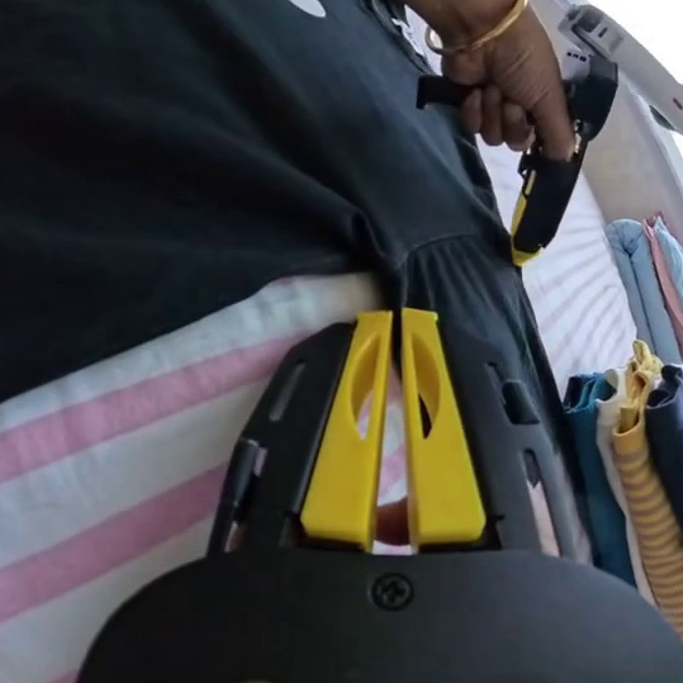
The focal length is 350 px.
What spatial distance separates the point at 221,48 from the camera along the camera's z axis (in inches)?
5.65

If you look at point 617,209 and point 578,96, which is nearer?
point 578,96

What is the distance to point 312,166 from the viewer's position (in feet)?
0.529

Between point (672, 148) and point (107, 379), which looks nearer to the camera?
point (107, 379)

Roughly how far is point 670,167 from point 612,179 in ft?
0.890

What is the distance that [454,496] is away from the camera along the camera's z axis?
0.208 feet

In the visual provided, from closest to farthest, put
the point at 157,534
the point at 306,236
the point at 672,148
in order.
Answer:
the point at 157,534, the point at 306,236, the point at 672,148

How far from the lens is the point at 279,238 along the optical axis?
13.8 cm

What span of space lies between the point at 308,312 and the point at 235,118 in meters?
0.096

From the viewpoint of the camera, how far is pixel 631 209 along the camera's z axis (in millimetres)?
1075

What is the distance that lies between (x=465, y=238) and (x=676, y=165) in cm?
157.2

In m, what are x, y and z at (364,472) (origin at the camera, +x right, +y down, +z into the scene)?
(0.004, 0.027, 0.071)

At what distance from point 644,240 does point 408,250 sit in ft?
3.569

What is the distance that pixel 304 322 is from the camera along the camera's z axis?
0.144 m

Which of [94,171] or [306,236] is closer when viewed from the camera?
[94,171]

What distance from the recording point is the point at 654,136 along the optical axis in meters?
0.918

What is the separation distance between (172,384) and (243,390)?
24 millimetres

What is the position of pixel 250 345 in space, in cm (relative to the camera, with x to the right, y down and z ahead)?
(-3.3, 0.2, 12.7)

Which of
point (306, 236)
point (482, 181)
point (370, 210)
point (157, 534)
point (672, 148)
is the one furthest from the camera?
point (672, 148)

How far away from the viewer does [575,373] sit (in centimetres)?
35.7

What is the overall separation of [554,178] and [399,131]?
4.71 inches

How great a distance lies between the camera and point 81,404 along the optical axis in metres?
0.089

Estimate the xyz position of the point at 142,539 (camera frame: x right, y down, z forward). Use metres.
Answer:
(-0.059, 0.057, 0.087)
